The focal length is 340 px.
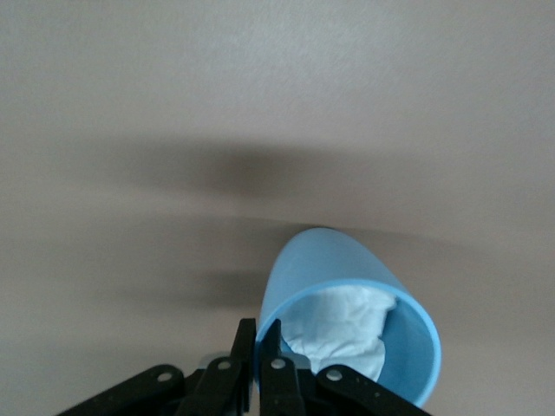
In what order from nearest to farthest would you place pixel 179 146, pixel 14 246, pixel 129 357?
1. pixel 179 146
2. pixel 14 246
3. pixel 129 357

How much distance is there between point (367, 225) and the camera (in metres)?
0.226

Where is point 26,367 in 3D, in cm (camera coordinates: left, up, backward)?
(19.9, -12.2, -26.2)

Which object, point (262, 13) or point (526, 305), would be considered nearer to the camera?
point (262, 13)

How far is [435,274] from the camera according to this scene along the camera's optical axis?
238 millimetres

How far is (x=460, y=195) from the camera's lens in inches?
8.66

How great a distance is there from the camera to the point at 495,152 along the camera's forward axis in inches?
8.33

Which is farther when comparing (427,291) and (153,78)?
(427,291)

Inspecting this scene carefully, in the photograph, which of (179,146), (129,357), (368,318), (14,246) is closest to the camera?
(368,318)

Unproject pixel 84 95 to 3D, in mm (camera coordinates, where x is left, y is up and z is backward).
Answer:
(117, 69, -199)

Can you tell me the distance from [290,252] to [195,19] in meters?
0.142

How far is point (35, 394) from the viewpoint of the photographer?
0.887ft

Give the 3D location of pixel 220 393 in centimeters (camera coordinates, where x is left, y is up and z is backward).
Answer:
(1.7, -5.3, -9.8)

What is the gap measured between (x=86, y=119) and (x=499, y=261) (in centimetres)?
29.0

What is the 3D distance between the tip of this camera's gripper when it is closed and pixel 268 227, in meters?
0.081

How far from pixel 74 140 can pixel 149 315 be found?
13.1cm

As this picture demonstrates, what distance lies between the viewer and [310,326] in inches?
7.27

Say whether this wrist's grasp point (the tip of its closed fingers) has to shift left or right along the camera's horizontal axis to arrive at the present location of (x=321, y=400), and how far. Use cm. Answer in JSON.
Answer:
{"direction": "right", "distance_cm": 2.3}

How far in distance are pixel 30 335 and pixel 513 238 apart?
0.359 meters

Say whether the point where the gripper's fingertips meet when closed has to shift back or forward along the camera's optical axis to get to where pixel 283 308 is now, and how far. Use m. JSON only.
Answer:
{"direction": "back", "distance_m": 0.037}

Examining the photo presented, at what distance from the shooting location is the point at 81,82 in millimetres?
197

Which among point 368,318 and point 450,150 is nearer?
point 368,318

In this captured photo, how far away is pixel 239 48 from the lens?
0.192 meters

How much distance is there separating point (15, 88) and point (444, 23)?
25.2 centimetres

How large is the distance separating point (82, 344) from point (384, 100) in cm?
27.8

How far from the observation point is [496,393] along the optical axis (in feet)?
0.897

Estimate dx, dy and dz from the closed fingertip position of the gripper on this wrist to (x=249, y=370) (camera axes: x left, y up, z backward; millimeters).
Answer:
(2, 0, 34)
